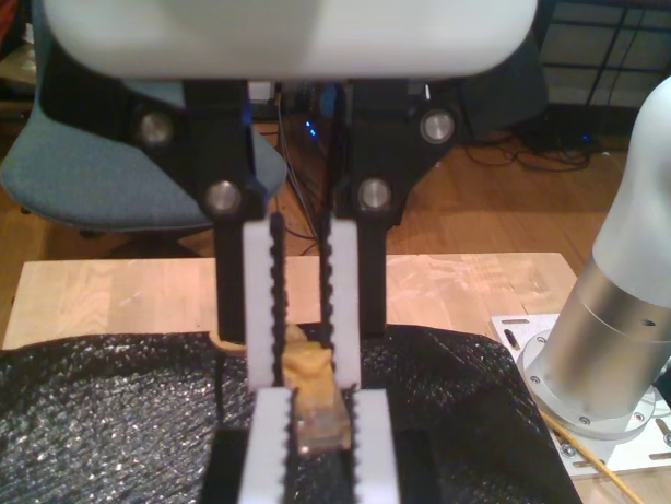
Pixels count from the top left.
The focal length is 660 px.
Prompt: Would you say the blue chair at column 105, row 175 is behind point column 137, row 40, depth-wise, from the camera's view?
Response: yep

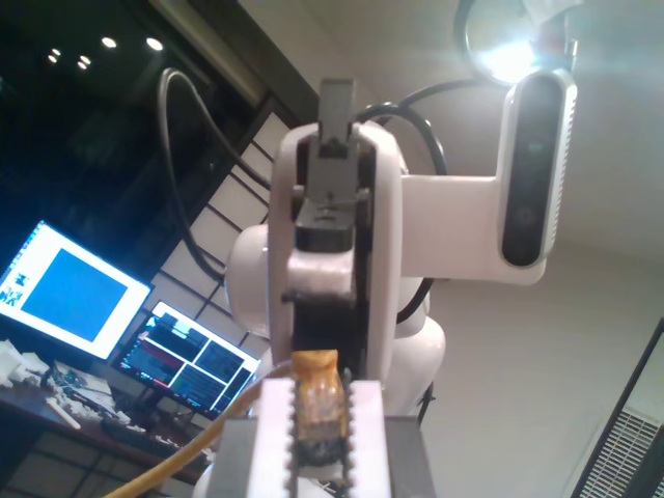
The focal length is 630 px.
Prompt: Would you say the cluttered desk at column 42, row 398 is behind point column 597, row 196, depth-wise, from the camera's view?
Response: nope

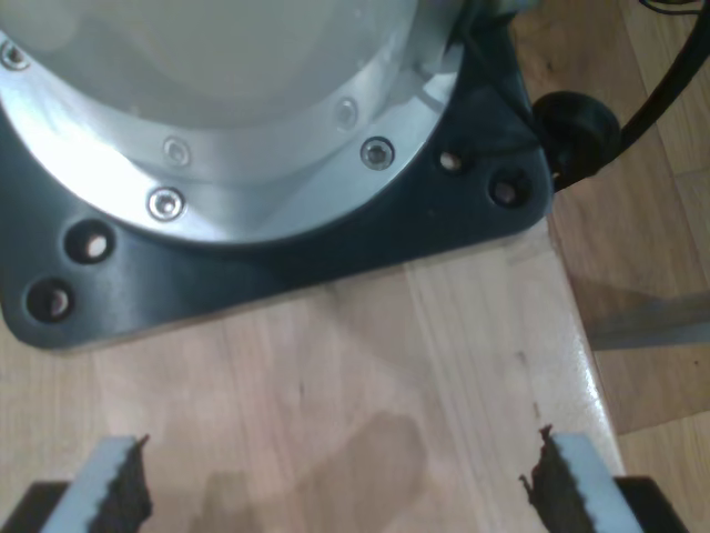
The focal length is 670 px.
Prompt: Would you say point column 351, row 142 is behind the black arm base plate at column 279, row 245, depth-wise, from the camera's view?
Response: nope

